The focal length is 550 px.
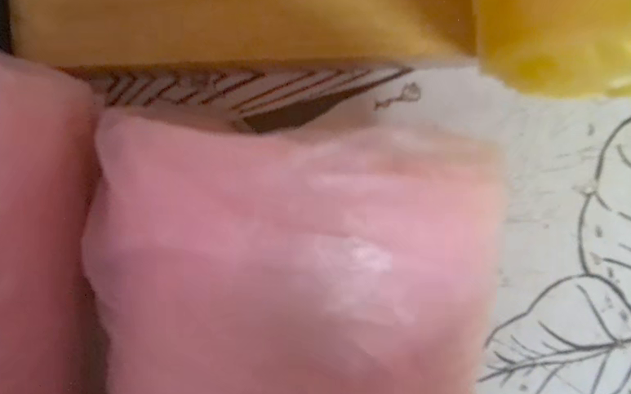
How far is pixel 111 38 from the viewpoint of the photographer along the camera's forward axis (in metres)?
0.09

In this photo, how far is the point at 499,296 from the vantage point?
0.369ft

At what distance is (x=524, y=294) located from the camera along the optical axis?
11.3 centimetres

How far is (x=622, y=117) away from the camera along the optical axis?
113mm

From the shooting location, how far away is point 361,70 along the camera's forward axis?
0.11 meters

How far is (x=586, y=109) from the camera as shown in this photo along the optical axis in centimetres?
11.2

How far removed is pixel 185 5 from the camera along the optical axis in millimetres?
93

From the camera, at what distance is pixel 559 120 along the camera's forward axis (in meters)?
0.11
